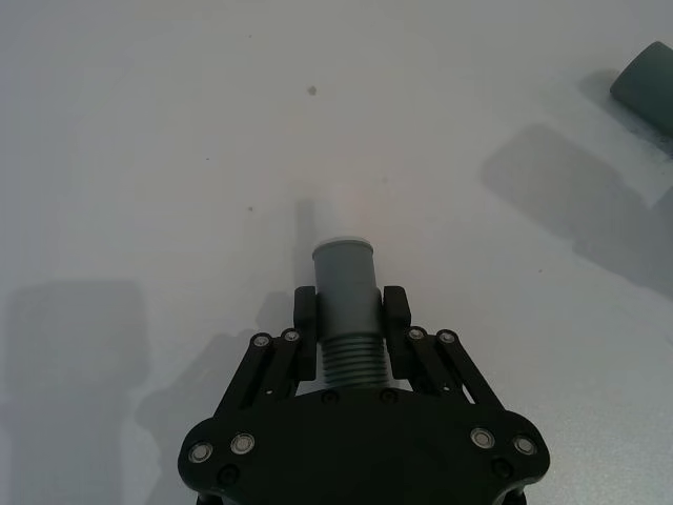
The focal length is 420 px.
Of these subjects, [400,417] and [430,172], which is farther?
[430,172]

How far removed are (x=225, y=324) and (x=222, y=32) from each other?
0.19 metres

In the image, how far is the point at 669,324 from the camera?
185 mm

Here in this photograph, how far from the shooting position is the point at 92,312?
0.20 m

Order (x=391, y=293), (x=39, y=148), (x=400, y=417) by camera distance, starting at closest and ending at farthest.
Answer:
(x=400, y=417)
(x=391, y=293)
(x=39, y=148)

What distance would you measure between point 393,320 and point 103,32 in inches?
10.38

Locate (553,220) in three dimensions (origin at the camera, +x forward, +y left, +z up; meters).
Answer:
(0.204, -0.108, 0.017)

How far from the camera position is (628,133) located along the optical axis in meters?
0.22

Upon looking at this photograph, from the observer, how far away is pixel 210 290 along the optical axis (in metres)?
0.20

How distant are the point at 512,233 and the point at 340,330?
0.10 meters

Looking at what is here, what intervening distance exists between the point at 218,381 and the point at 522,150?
0.19m

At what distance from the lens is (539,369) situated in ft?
0.60

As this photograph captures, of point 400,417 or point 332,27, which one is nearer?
point 400,417

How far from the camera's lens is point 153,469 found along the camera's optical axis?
0.558 ft

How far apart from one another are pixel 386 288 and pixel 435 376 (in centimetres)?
4.4

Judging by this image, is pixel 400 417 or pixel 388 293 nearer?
pixel 400 417

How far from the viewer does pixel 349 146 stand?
0.22 m

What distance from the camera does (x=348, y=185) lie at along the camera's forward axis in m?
0.22

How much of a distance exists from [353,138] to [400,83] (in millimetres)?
45

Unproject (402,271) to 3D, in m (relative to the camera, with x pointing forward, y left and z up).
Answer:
(0.198, -0.032, -0.008)

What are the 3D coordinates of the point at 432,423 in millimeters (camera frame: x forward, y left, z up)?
(105, -25, -43)

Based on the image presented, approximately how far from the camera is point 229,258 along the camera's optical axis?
8.14 inches

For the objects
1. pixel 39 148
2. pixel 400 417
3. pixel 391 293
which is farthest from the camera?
pixel 39 148
